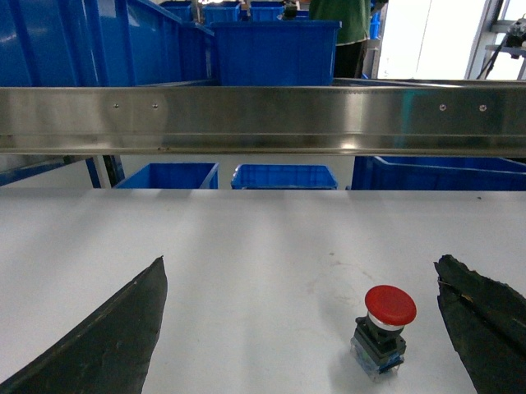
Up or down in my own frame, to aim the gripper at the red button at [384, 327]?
down

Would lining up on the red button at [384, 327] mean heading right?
Yes.

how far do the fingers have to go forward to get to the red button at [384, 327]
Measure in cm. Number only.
9.4

